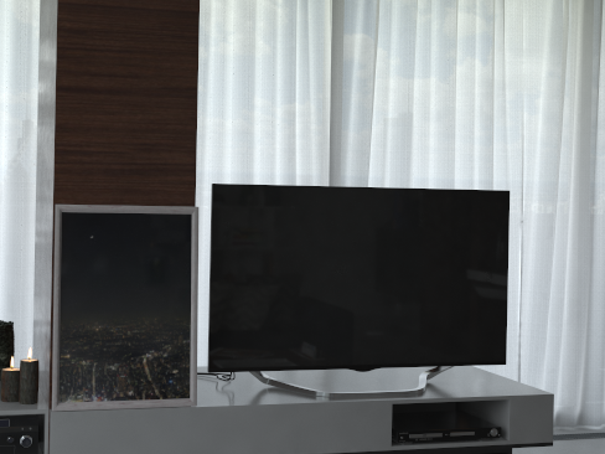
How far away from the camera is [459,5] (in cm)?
583

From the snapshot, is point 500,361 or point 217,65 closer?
point 500,361

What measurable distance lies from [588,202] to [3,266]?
312cm

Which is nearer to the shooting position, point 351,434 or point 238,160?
point 351,434

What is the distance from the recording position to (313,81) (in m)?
5.61

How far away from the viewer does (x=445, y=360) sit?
14.3 ft

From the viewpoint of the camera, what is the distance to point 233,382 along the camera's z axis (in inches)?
172

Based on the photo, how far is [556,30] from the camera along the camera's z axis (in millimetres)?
5957

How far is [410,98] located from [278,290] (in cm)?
190

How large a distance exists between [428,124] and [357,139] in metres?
0.40

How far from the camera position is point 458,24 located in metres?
5.84

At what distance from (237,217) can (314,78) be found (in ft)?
5.60

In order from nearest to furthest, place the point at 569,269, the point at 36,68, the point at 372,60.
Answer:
the point at 36,68
the point at 372,60
the point at 569,269

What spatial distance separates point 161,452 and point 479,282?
1.44 m

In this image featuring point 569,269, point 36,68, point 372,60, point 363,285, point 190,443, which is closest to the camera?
point 190,443

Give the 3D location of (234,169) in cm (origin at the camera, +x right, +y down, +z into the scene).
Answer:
(-34, -29, 550)

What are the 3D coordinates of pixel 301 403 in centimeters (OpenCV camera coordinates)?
(0, 64, 398)

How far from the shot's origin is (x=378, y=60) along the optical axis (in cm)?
569

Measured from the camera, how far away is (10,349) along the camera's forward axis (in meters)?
4.26

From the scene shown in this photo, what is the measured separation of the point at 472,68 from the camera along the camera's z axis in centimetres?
581

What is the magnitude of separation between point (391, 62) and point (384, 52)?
0.27 ft

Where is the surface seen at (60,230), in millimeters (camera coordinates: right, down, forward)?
(-828, 10, 3725)

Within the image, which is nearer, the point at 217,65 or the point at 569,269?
the point at 217,65
